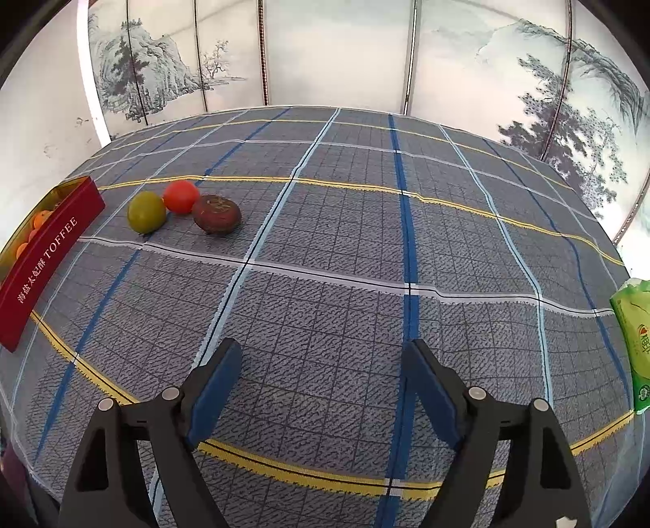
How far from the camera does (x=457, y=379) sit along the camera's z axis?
7.7 centimetres

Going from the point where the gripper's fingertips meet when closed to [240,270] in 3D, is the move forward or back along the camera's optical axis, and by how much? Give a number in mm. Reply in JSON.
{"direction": "forward", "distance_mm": 24}

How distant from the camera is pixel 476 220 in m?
0.192

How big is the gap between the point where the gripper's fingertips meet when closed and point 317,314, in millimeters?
17

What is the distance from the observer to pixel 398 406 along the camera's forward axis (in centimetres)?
10.1

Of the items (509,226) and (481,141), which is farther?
(481,141)

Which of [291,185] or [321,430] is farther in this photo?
[291,185]

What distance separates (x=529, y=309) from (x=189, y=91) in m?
1.463

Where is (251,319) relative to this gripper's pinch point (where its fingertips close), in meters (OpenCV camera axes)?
(-0.040, -0.013, 0.002)

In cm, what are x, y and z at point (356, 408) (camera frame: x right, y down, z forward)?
(1.5, 6.0, 10.1)

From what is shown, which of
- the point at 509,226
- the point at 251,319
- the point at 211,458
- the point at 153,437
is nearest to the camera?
the point at 153,437

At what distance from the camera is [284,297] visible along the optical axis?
0.461ft

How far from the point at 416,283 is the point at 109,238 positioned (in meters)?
0.276

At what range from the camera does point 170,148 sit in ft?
1.066

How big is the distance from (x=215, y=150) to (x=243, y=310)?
0.890ft

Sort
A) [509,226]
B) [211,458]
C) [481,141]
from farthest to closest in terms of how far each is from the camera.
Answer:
[481,141], [509,226], [211,458]

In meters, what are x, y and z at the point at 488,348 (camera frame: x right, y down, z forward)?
(0.095, 0.042, 0.116)

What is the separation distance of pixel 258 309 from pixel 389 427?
0.301 feet

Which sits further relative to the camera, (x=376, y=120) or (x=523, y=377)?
(x=376, y=120)

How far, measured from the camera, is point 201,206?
6.27 inches

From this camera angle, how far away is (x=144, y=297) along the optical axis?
0.452 feet

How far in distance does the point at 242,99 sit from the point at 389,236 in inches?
39.33

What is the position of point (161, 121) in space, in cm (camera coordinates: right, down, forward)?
(-93.2, -89.2, 101.3)

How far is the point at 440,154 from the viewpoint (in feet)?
0.951

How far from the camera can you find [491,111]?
509 mm

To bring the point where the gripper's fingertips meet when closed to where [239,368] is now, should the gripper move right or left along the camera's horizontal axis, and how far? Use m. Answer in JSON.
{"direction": "left", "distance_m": 0.038}
